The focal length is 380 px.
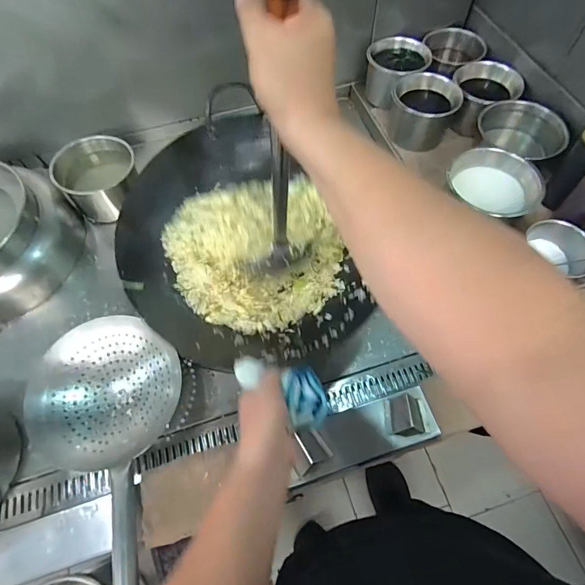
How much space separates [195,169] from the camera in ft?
2.176

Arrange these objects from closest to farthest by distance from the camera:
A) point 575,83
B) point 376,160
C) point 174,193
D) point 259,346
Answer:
point 376,160 → point 259,346 → point 174,193 → point 575,83

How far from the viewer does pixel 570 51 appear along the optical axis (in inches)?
28.40

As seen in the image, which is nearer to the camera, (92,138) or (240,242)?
(240,242)

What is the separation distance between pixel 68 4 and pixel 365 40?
648 millimetres

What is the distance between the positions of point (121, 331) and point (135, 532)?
326 millimetres

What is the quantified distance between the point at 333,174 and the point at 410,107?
67.4 centimetres

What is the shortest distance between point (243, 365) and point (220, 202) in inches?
11.98

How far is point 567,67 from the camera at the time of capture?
73.6cm

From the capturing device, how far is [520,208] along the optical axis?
689mm

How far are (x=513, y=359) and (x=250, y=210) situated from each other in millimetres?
498

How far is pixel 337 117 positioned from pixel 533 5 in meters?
0.817

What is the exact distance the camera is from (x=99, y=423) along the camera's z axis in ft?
2.184

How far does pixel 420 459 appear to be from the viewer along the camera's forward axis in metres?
1.206

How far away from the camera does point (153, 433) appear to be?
0.637 metres

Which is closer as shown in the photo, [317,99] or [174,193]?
[317,99]

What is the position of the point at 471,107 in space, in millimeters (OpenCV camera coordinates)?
(398, -414, 820)

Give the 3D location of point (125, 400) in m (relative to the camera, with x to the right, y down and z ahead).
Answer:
(-0.303, 0.195, 0.690)

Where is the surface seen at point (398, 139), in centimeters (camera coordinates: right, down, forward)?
(25.3, -36.5, 88.1)

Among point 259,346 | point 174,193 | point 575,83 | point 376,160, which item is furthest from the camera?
point 575,83

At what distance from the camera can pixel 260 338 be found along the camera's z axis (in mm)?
593

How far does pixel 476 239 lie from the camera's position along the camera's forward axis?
0.882ft

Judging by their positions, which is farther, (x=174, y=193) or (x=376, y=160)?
(x=174, y=193)
